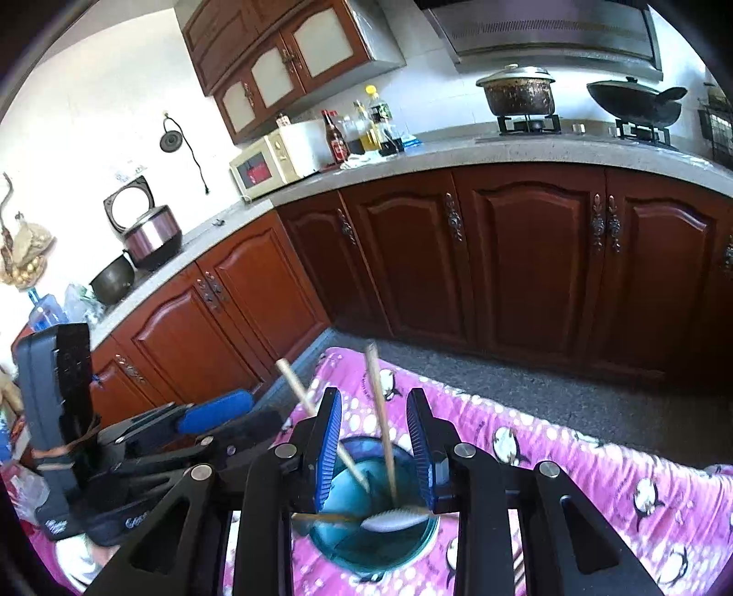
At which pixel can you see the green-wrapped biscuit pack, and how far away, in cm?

I don't see a green-wrapped biscuit pack.

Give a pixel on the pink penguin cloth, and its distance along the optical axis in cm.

[573, 459], 22 centimetres

